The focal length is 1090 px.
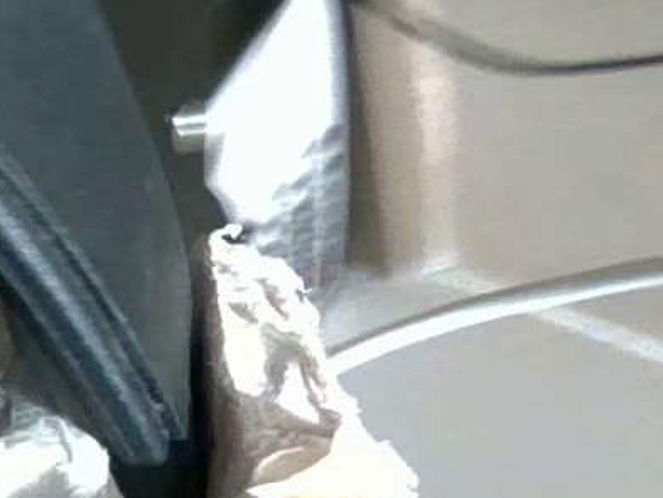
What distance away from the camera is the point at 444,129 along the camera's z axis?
42.9 cm

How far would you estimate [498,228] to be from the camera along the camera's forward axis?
46.6 cm

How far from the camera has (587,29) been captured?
366mm

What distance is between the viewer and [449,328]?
535 mm

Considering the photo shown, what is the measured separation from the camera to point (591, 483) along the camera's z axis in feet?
1.589

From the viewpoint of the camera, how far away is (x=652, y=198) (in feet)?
1.368

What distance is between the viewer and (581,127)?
0.402m

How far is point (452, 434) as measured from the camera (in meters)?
0.503
